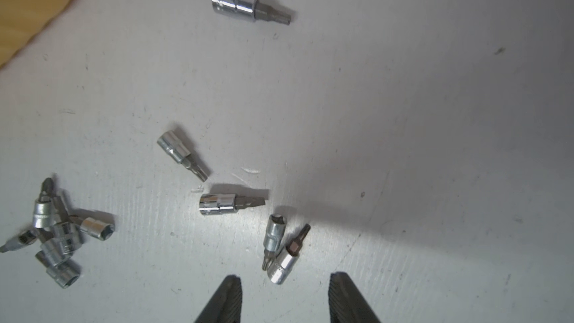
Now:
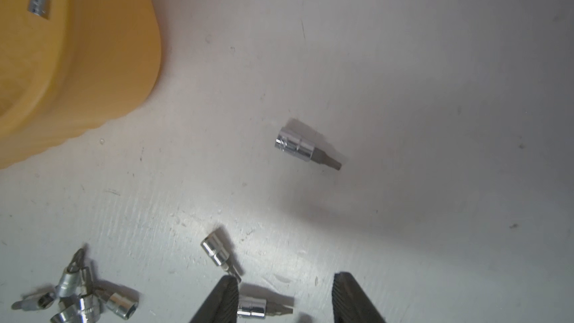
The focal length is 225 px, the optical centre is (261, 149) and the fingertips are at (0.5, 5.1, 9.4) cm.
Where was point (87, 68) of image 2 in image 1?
out of view
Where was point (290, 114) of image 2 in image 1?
out of view
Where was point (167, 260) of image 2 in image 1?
[133, 175]
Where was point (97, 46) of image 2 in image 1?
out of view
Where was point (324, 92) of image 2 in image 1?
out of view
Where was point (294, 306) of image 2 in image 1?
[267, 198]
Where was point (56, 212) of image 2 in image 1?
[19, 146]
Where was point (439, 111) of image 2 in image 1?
out of view
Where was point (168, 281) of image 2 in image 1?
[138, 196]
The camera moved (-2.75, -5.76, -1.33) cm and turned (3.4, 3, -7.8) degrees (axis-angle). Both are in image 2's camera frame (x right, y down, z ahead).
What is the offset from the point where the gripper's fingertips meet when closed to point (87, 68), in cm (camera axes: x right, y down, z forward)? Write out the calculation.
Same point in image 1: out of view, so can't triangulate
Depth by eye ≈ 8.3 cm
Right of the camera ≈ -6.5 cm
Down from the camera ≈ -2.8 cm
From the fingertips = (right, down, depth) - fingertips = (-6.5, -2.8, 8.3) - (0.5, 5.1, 9.4) = (-7.0, -7.9, -1.1) cm
Would the fingertips close on that exact spot? no
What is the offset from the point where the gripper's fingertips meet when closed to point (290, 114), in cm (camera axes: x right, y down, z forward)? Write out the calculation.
Same point in image 1: out of view, so can't triangulate
Depth by eye ≈ 12.9 cm
Right of the camera = (x - centre x) × depth / focal length = (290 - 261) × 12.9 / 225 = 1.7 cm
Down from the camera = (y - centre y) × depth / focal length = (114 - 149) × 12.9 / 225 = -2.0 cm
From the fingertips = (right, down, depth) - fingertips = (1.7, -2.0, 12.9) - (0.5, 5.1, 9.4) = (1.2, -7.1, 3.5) cm
Would the fingertips close on that exact spot? no
